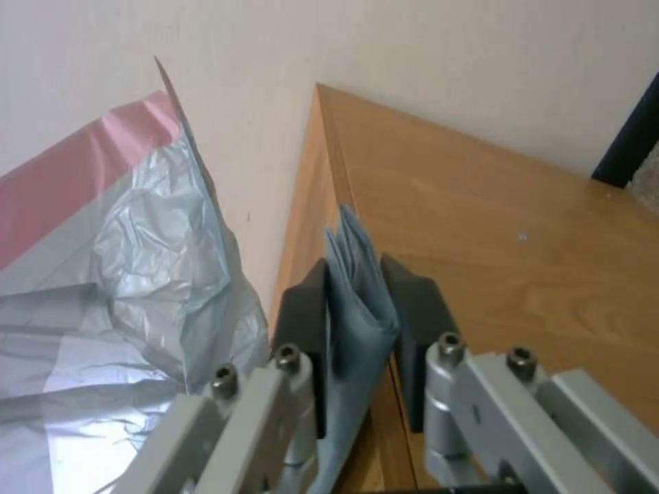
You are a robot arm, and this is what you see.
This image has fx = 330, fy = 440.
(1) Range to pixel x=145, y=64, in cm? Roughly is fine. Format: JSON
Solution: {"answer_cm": 33}
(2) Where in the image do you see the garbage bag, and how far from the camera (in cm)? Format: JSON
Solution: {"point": [137, 274], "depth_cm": 18}
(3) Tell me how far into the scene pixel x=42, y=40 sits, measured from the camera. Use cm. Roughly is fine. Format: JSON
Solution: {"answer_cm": 31}
